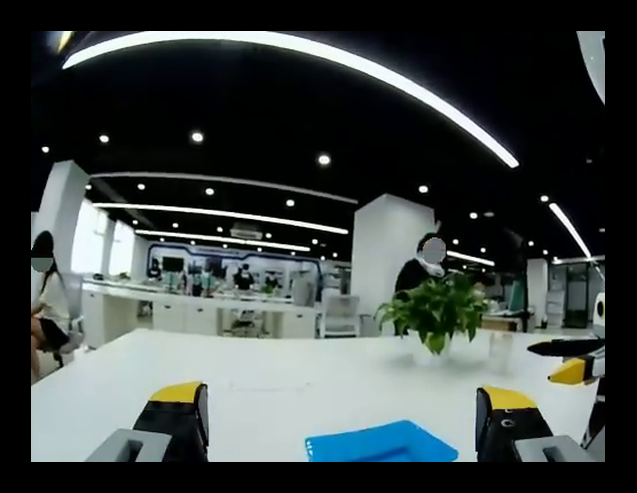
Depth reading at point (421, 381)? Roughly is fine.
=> 0.6 meters
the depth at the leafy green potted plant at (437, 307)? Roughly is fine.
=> 0.7 meters
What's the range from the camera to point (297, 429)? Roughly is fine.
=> 0.3 meters
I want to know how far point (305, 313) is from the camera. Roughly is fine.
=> 2.8 meters
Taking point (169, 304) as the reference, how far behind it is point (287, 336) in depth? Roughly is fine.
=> 0.5 meters
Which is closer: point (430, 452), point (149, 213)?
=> Point (430, 452)
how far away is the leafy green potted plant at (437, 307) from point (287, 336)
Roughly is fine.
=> 2.3 meters
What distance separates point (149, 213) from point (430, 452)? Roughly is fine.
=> 6.6 meters
